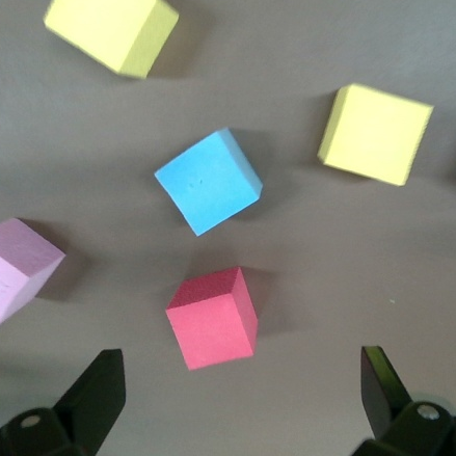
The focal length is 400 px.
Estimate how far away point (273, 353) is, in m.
0.408
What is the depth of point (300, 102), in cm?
34.7
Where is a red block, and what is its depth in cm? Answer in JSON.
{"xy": [210, 319], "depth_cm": 33.6}
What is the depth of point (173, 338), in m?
0.407
